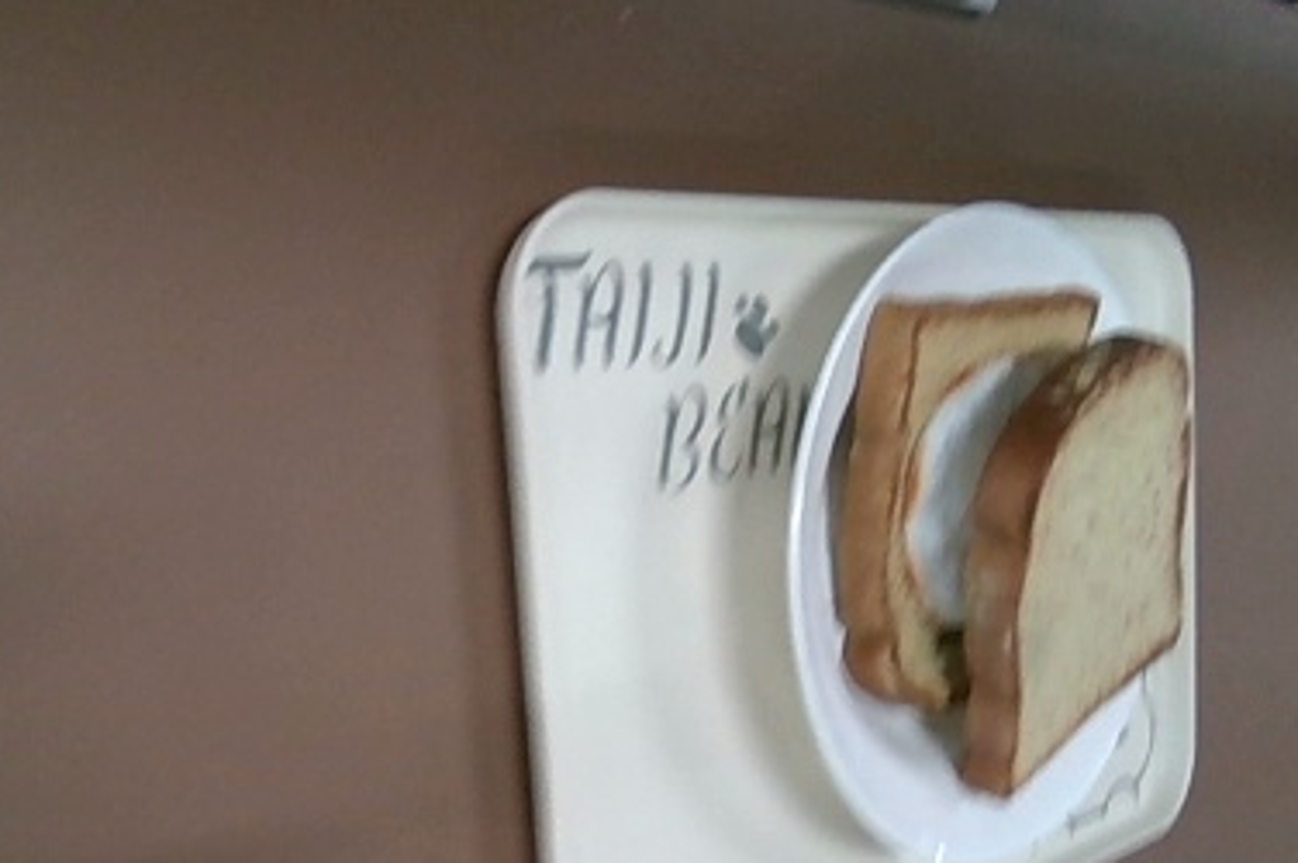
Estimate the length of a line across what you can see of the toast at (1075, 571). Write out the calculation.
Real span ≈ 13.3 cm
Edges: (1068, 736), (1086, 350)
Apparent span = √((1086 − 1068)² + (736 − 350)²) = 386 px
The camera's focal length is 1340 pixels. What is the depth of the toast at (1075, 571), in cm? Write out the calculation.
Depth = focal length × real span / apparent span = 1340 × 13.3 / 386 = 46.2 cm
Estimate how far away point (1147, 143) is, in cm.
56.0
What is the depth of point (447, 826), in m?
0.365
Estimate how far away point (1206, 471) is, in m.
0.613
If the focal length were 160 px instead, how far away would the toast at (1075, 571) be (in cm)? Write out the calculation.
Depth = focal length × real span / apparent span = 160 × 13.3 / 386 = 5.5 cm
